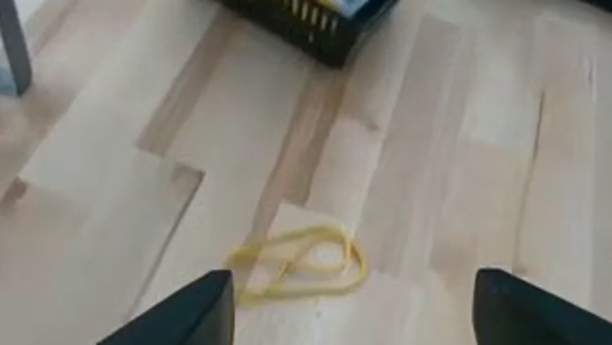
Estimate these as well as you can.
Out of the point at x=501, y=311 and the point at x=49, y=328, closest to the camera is the point at x=501, y=311.
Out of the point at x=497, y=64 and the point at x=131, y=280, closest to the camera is the point at x=131, y=280.
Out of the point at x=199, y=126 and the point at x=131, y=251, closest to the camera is the point at x=131, y=251.
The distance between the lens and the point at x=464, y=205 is 36.0 cm.
